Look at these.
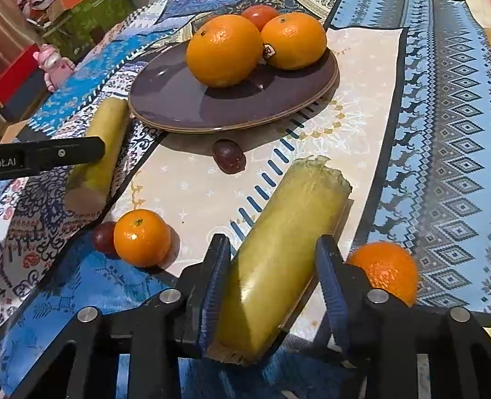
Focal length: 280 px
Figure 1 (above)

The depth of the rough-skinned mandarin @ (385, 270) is 101 millimetres.
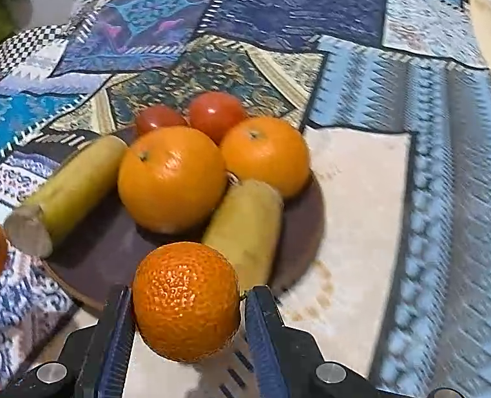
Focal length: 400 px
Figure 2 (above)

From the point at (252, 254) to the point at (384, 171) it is 132 millimetres.
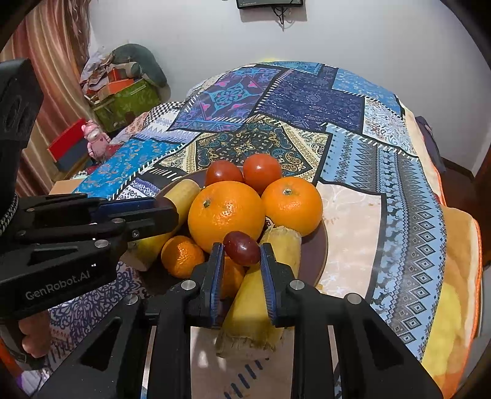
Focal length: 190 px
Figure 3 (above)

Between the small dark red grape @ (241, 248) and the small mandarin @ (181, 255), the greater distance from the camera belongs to the small mandarin.
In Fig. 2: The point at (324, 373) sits 78 millimetres from the camera.
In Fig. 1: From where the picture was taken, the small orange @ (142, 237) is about 146 millimetres away.
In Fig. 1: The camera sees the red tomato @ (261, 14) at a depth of 239 millimetres.
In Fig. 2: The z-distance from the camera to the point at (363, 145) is 293 millimetres.
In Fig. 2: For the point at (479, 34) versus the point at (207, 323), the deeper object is the point at (479, 34).
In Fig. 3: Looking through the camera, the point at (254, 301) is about 102 millimetres away.
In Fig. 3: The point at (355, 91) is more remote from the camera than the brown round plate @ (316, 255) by 172 millimetres.
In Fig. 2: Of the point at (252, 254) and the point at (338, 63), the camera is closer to the point at (252, 254).
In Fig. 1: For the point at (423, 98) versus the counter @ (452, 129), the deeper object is the point at (423, 98).
